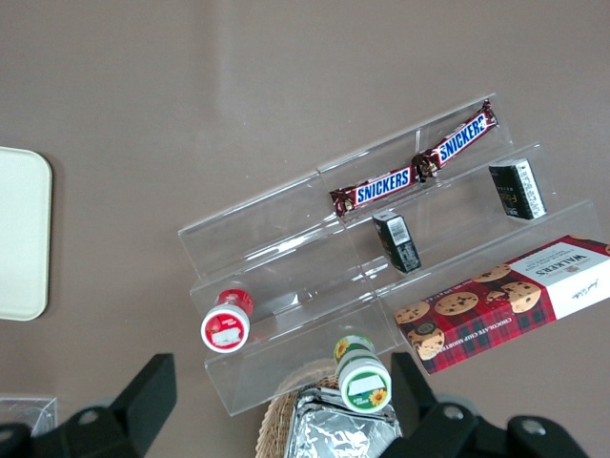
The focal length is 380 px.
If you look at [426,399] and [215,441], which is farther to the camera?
[215,441]

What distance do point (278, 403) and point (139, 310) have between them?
254 millimetres

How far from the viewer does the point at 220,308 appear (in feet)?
1.292

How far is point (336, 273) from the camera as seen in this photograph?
23.52 inches

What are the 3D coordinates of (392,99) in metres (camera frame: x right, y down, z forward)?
(0.122, -0.190, 0.570)

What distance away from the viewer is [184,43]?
54.2 centimetres

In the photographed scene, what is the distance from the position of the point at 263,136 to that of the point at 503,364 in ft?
1.766

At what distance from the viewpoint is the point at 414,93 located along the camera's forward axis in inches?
22.50

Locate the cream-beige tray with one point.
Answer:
(19, 234)

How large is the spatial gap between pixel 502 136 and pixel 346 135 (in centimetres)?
24.0

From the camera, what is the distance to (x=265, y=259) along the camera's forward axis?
1.910 feet

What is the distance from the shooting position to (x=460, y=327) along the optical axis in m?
0.370

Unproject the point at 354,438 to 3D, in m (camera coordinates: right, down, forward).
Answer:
(0.062, 0.306, 0.549)

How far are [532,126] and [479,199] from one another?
13.6 cm

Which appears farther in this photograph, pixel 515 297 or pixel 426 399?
pixel 515 297

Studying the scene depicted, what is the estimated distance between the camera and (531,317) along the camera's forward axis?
14.78 inches

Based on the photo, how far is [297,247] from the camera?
0.586m

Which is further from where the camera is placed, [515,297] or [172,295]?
[172,295]
